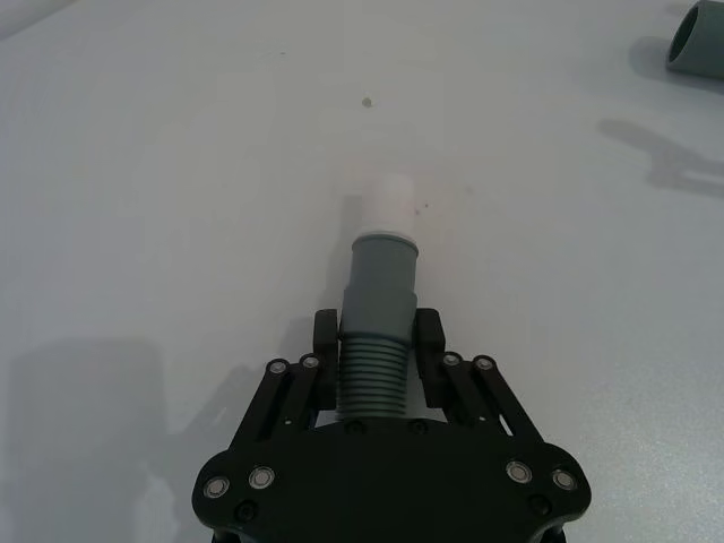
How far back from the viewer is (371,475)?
0.338 feet

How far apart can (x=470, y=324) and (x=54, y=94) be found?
0.737ft

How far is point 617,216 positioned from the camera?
0.651ft

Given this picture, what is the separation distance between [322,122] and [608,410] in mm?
171

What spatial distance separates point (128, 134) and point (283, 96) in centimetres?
7.4

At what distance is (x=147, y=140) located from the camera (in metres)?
0.203

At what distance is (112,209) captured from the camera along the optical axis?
0.619ft

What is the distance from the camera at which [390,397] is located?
0.509 feet

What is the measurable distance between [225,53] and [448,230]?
147 millimetres

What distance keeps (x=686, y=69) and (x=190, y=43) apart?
25.3 centimetres

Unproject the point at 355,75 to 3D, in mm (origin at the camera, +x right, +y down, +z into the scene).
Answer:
(-3, -99, 223)

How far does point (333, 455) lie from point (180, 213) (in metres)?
0.128

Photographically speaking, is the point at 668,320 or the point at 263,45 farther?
the point at 263,45

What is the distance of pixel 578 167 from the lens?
20.8 centimetres

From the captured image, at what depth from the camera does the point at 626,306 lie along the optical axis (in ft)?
0.596

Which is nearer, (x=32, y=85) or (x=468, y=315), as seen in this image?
(x=468, y=315)

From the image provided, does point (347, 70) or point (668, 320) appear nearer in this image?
point (668, 320)

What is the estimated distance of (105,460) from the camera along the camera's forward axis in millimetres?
152

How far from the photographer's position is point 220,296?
0.176m

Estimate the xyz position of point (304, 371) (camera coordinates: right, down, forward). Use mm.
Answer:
(-19, 32, 147)

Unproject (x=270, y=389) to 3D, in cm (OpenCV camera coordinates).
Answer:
(-2.9, 3.7, 14.2)
